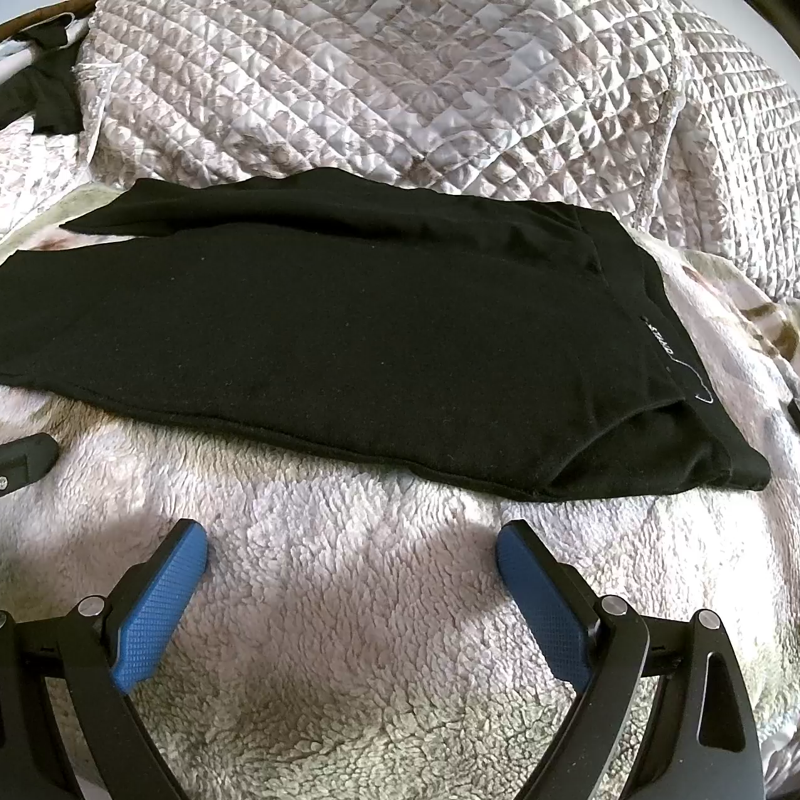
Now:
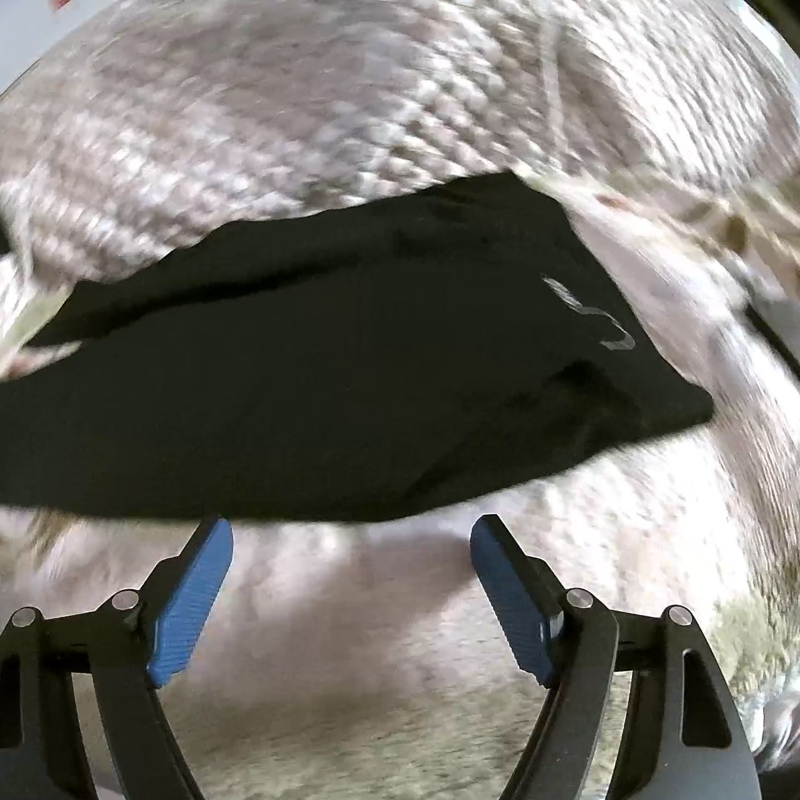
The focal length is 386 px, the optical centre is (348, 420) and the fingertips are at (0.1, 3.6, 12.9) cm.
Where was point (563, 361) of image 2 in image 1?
[667, 396]
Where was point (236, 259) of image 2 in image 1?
[338, 199]
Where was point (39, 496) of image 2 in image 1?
[44, 380]
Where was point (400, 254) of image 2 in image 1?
[512, 251]
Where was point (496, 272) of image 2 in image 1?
[602, 298]
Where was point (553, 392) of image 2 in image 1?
[660, 422]
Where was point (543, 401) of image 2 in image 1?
[653, 427]
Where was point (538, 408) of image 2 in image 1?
[651, 430]
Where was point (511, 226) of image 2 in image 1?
[611, 262]
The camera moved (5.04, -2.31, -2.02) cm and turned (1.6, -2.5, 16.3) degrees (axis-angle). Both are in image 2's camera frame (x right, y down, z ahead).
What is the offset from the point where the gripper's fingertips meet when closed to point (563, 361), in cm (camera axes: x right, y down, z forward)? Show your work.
Same point in image 1: (667, 396)
Lens distortion: too large to triangulate
Depth by eye ≈ 14.6 cm
Right of the camera ≈ 9.2 cm
Down from the camera ≈ -2.5 cm
From the fingertips = (right, down, depth) − fingertips = (9.2, -2.5, 14.6) − (0.1, 3.6, 12.9) = (9.1, -6.1, 1.7) cm
If I closed now, would that point be between the fingertips? no
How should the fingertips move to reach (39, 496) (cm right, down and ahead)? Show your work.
Same point in image 1: (44, 380)
Lens distortion: too large to triangulate
Depth by eye ≈ 17.7 cm
Right of the camera ≈ -19.0 cm
Down from the camera ≈ 4.7 cm
From the fingertips = (right, down, depth) − fingertips = (-19.0, 4.7, 17.7) − (0.1, 3.6, 12.9) = (-19.1, 1.1, 4.8) cm
If I closed now, would that point be between the fingertips? no
